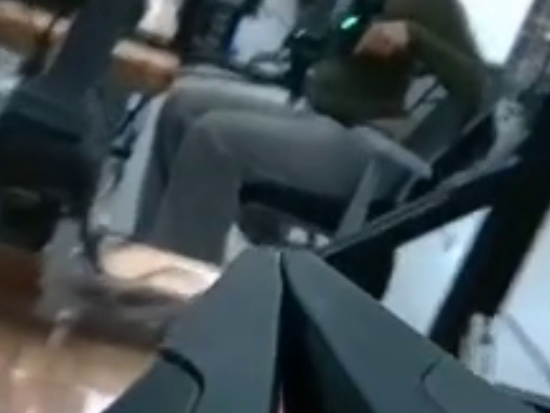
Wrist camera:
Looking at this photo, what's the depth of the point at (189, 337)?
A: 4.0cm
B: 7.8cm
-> B
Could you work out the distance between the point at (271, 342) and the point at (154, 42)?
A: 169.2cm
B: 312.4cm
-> A
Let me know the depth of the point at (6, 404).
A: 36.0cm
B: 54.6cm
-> B
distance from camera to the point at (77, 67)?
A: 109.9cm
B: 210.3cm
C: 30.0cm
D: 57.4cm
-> D
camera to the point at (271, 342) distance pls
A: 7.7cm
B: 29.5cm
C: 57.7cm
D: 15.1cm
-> A
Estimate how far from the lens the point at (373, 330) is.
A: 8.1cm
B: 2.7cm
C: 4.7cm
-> A
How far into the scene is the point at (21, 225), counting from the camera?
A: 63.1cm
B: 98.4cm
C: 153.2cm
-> A
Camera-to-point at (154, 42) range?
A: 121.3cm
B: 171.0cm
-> B
